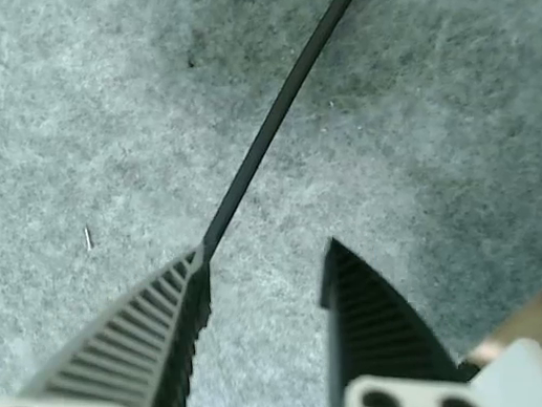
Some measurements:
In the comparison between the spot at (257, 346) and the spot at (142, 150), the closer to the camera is the spot at (142, 150).
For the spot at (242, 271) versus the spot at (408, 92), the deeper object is the spot at (242, 271).
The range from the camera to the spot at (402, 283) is 17.4 cm.
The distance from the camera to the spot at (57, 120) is 15.5 cm.
